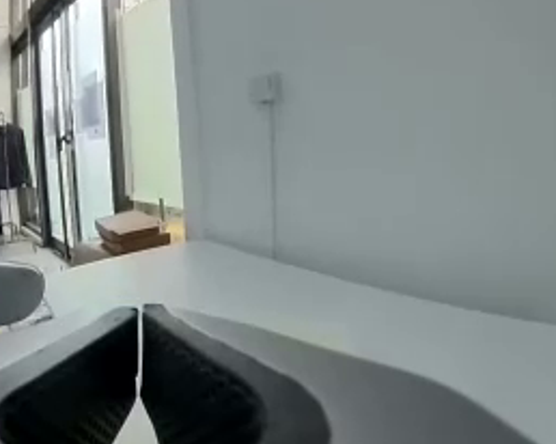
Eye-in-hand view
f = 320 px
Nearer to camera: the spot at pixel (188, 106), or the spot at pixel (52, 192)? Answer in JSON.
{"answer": "spot at pixel (188, 106)"}
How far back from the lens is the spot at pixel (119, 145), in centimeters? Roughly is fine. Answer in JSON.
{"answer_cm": 183}
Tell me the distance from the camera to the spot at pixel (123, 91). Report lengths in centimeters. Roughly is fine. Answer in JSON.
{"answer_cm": 176}
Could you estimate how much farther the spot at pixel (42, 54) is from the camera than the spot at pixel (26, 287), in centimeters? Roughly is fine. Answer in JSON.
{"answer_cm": 221}
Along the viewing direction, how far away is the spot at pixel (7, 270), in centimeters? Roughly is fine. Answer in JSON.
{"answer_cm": 9}
